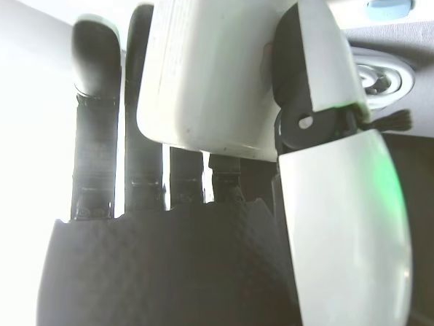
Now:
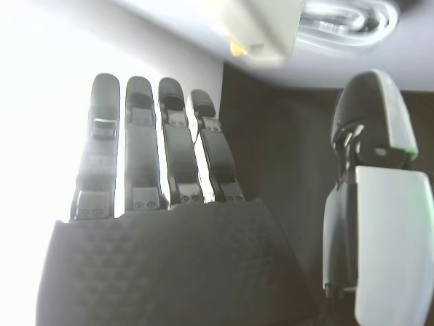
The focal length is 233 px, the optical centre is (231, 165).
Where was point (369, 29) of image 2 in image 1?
[378, 91]
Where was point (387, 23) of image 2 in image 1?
[400, 85]
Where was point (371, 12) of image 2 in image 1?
[381, 76]
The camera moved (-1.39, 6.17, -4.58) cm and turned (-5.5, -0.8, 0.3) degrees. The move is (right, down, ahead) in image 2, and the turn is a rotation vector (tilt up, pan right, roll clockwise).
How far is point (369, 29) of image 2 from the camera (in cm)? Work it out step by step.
Match in image 1: (378, 91)
Lens distortion: too large to triangulate
Depth ~ 24.2 cm
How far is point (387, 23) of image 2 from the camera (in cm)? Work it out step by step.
Match in image 1: (400, 85)
Lens distortion: too large to triangulate
Depth ~ 23.0 cm
